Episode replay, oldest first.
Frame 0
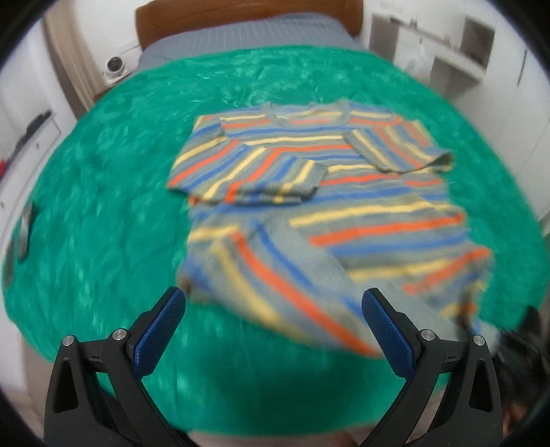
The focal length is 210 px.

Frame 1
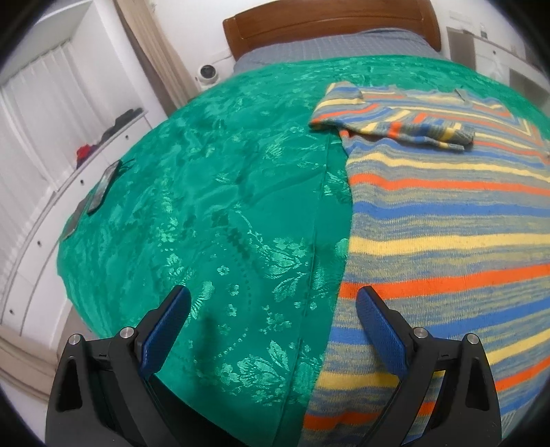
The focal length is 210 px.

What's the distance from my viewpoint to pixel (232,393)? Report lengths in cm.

9 centimeters

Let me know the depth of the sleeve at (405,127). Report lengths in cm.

16 centimeters

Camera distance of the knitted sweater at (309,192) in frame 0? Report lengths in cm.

21 centimeters

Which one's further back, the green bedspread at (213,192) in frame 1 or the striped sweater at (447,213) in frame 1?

the green bedspread

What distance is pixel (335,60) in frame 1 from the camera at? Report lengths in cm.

67 centimeters

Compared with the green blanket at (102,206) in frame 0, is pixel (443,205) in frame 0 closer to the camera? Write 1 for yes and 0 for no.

1

